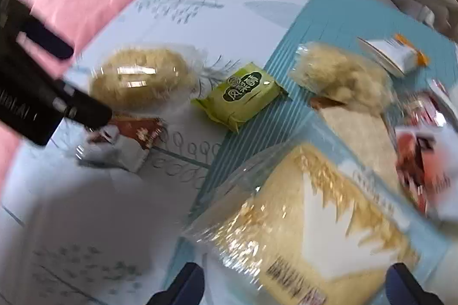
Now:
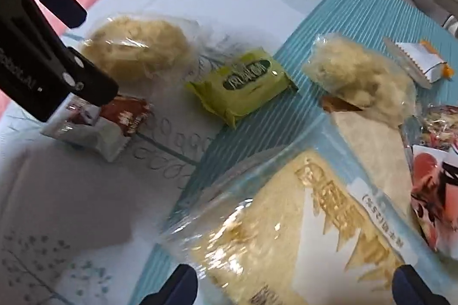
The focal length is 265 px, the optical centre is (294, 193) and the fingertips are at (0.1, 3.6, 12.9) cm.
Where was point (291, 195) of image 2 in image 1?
[292, 180]
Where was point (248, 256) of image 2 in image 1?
[262, 234]
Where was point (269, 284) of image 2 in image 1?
[282, 255]
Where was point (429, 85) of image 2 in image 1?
[402, 74]
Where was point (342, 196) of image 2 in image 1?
[335, 176]
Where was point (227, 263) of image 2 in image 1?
[244, 242]
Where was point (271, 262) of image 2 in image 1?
[281, 237]
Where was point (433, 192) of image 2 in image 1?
[412, 162]
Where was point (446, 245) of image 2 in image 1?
[432, 206]
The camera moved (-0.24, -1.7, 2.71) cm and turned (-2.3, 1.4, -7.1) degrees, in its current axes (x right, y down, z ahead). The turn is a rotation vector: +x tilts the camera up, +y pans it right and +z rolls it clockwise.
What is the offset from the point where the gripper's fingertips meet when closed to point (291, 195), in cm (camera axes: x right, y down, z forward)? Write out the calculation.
Same point in image 1: (292, 180)
Lens distortion: small
With the camera's turn undone = (292, 180) rotated by (2.3, -1.4, 7.1) degrees = (288, 169)
Shift in y = 169 − 195 = -26 px
Pixels from centre = 169 − 193 = -24 px
Depth = (focal length × move down − pixels from centre × move ahead) ÷ shift = (265 × (-1.7) − (-24) × 2.71) ÷ (-26) = (-450.5 − (-65.04)) ÷ (-26) = -385.46 ÷ (-26) = 14.8 cm
Right of the camera = (x − centre x) × depth ÷ focal length = (291 − 294) × 14.8 ÷ 265 = -0.2 cm
Down from the camera = (y − centre y) × depth ÷ focal length = (195 − 193) × 14.8 ÷ 265 = 0.1 cm
Offset = (right, down, depth) − fingertips = (-0.2, 0.1, 14.8) − (0.1, 3.6, 12.9) = (-0.3, -3.5, 1.9) cm
Between the fingers? no
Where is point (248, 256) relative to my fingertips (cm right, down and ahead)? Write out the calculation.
Same point in image 1: (262, 234)
Lens distortion: small
With the camera's turn undone = (262, 234) rotated by (2.3, -1.4, 7.1) degrees = (251, 219)
Shift in y = 219 − 256 = -37 px
Pixels from centre = 219 − 193 = 26 px
Depth = (focal length × move down − pixels from centre × move ahead) ÷ shift = (265 × (-1.7) − 26 × 2.71) ÷ (-37) = (-450.5 − 70.46) ÷ (-37) = -520.96 ÷ (-37) = 14.1 cm
Right of the camera = (x − centre x) × depth ÷ focal length = (248 − 294) × 14.1 ÷ 265 = -2.4 cm
Down from the camera = (y − centre y) × depth ÷ focal length = (256 − 193) × 14.1 ÷ 265 = 3.4 cm
Offset = (right, down, depth) − fingertips = (-2.4, 3.4, 14.1) − (0.1, 3.6, 12.9) = (-2.5, -0.2, 1.2) cm
Between the fingers? maybe
